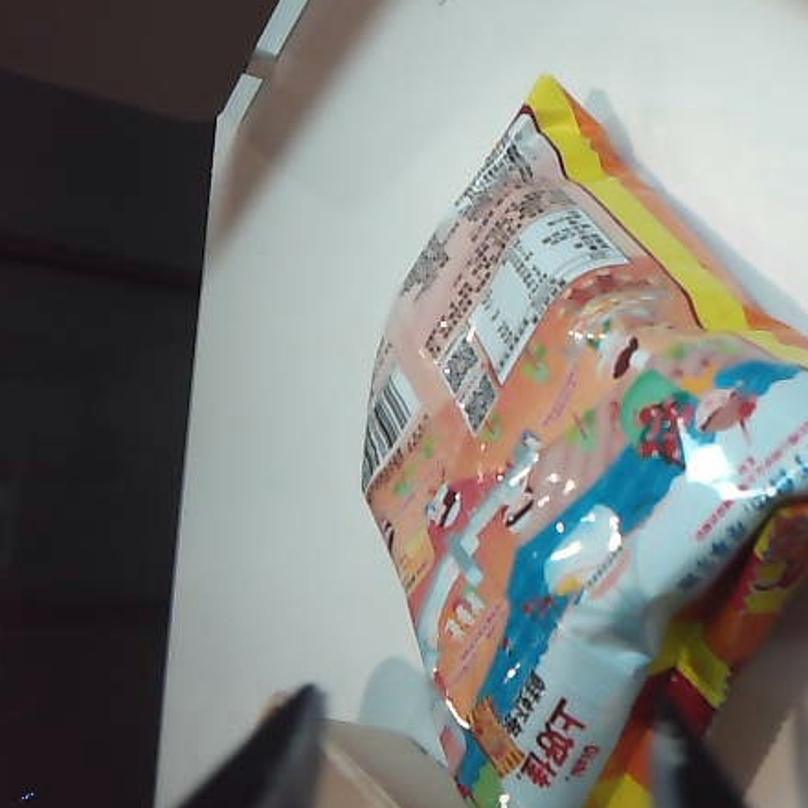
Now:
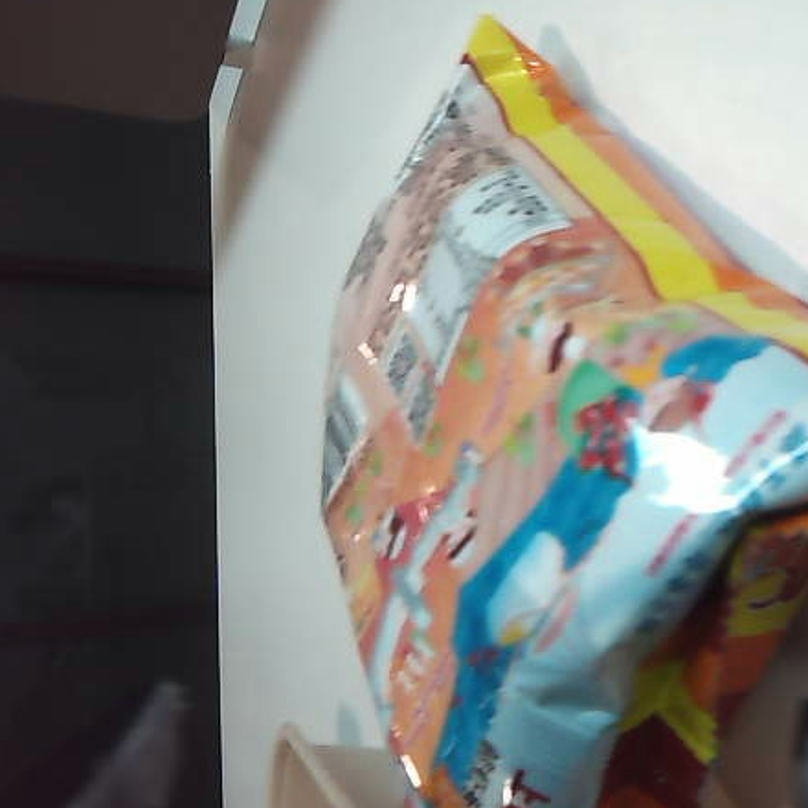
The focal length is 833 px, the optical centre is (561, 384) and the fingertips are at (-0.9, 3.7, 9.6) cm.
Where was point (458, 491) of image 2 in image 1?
[516, 471]
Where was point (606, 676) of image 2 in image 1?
[648, 622]
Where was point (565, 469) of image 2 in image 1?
[625, 455]
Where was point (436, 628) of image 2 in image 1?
[488, 584]
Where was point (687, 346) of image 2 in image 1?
[735, 365]
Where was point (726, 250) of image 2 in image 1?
[751, 297]
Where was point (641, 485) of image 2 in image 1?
[694, 469]
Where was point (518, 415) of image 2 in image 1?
[581, 411]
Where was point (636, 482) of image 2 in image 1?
[689, 466]
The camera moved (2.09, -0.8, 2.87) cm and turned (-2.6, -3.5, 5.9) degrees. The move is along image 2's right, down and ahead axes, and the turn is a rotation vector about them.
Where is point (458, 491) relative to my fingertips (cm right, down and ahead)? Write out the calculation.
Same point in image 1: (516, 471)
Lens distortion: small
Corrected for the turn = (516, 471) rotated by (2.6, 3.5, -5.9) degrees = (574, 434)
Shift in x = 574 - 458 = 116 px
Pixels from centre = 574 - 561 = 13 px
Depth = (focal length * move right - pixels from centre * move ahead) / shift = (833 * 2.09 - 13 * 2.87) / 116 = (1740.97 - 37.31) / 116 = 1703.66 / 116 = 14.7 cm
Right of the camera = (x - centre x) * depth / focal length = (458 - 561) * 14.7 / 833 = -1.8 cm
Down from the camera = (y - centre y) * depth / focal length = (491 - 384) * 14.7 / 833 = 1.9 cm
From the fingertips = (right, down, depth) - fingertips = (-1.8, 1.9, 14.7) - (-0.9, 3.7, 9.6) = (-0.9, -1.8, 5.1) cm
Between the fingers? no
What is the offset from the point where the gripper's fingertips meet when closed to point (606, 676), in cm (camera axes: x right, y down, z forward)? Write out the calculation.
Same point in image 1: (648, 622)
Lens distortion: small
Corrected for the turn = (648, 622) rotated by (2.6, 3.5, -5.9) degrees = (721, 571)
Shift in x = 721 - 606 = 115 px
Pixels from centre = 721 - 561 = 160 px
Depth = (focal length * move right - pixels from centre * move ahead) / shift = (833 * 2.09 - 160 * 2.87) / 115 = (1740.97 - 459.2) / 115 = 1281.77 / 115 = 11.1 cm
Right of the camera = (x - centre x) * depth / focal length = (606 - 561) * 11.1 / 833 = 0.6 cm
Down from the camera = (y - centre y) * depth / focal length = (676 - 384) * 11.1 / 833 = 3.9 cm
From the fingertips = (right, down, depth) - fingertips = (0.6, 3.9, 11.1) - (-0.9, 3.7, 9.6) = (1.5, 0.2, 1.5) cm
Between the fingers? maybe
